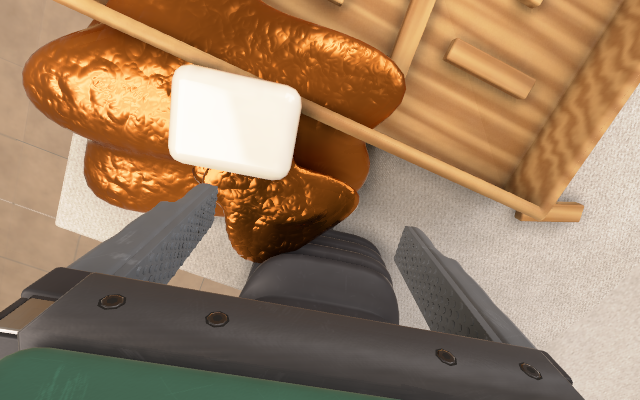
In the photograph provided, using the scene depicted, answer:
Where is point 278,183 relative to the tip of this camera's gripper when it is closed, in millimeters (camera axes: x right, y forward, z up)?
(-63, 329, 42)

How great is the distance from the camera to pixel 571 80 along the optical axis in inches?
22.82

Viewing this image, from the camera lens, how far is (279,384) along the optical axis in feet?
0.174

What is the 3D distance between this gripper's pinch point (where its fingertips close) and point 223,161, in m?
0.298

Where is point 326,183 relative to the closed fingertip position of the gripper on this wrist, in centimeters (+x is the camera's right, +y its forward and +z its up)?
(1.7, 33.6, 4.2)

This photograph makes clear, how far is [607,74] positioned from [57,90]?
0.864 m

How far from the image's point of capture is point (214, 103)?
0.418m

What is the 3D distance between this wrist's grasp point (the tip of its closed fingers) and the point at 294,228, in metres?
0.364

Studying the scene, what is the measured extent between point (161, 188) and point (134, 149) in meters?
0.081

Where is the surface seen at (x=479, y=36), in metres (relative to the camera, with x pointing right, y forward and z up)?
(0.283, 0.553, 0.290)

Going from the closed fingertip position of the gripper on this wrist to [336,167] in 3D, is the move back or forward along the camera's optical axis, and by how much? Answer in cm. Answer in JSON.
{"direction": "forward", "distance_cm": 37.3}

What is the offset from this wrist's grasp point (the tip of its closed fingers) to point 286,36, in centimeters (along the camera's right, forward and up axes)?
(-4.4, 27.5, 25.6)

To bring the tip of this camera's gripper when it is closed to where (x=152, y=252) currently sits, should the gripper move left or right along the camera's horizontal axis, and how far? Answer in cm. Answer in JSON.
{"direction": "left", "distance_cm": 4.9}

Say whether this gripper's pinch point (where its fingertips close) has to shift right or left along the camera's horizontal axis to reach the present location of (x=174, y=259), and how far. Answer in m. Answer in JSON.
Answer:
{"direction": "left", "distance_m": 0.053}

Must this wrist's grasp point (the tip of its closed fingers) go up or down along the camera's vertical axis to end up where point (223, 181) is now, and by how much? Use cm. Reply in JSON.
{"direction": "up", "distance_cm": 4.5}

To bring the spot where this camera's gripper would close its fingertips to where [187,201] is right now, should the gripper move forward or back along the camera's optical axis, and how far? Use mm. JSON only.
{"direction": "back", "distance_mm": 42}

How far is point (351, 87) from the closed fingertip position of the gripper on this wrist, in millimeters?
357

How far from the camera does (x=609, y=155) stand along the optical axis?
0.643 metres

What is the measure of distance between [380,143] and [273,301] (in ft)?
1.027

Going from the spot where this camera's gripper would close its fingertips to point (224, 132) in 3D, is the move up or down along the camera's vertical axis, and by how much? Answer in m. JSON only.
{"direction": "up", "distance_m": 0.108}
